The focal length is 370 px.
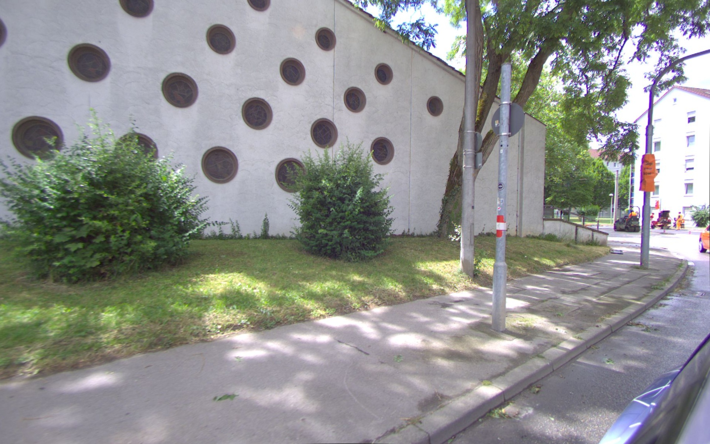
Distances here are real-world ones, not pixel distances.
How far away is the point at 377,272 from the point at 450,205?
459 centimetres

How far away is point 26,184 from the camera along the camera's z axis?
4.56 m

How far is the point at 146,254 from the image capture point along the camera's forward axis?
199 inches

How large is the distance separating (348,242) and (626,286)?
579cm

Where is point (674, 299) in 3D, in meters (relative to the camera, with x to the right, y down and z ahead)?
(6.26, 1.52, 7.09)

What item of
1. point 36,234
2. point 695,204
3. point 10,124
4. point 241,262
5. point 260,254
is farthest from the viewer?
point 695,204

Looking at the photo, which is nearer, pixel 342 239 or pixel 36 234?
pixel 36 234

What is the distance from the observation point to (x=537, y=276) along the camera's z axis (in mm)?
8246

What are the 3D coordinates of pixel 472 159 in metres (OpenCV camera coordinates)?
(2.45, -1.12, 7.38)

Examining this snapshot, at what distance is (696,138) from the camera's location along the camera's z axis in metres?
43.7

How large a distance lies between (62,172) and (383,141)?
30.4ft

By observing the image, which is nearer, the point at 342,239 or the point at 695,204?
the point at 342,239

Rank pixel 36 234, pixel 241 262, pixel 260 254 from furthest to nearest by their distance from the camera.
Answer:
pixel 260 254 > pixel 241 262 > pixel 36 234

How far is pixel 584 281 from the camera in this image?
7.86 m

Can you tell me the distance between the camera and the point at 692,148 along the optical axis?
44.0 m

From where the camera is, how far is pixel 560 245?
1249cm

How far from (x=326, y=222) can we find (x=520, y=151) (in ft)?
33.6

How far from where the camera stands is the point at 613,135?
12180 mm

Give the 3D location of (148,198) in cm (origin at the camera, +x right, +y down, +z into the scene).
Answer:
(-292, -27, 530)

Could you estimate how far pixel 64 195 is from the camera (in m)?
4.50

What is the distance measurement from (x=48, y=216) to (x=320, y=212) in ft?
13.9

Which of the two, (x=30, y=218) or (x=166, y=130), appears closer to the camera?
(x=30, y=218)

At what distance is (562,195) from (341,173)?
6178 centimetres
